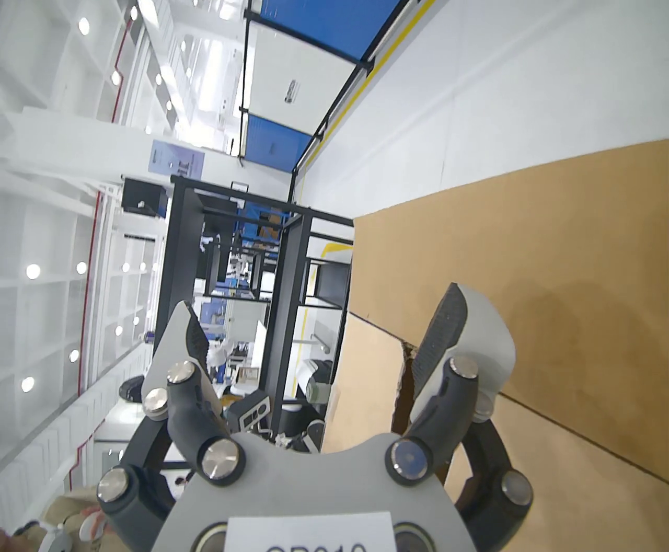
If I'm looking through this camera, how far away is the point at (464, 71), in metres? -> It's roughly 1.203m from the lens.
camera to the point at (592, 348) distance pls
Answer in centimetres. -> It's 9.3cm away.
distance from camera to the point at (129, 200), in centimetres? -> Roughly 339.8cm from the viewpoint.
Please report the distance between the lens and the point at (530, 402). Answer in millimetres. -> Maybe 117mm.
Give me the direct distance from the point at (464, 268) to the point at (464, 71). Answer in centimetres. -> About 158.5cm.
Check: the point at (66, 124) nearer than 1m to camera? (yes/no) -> No
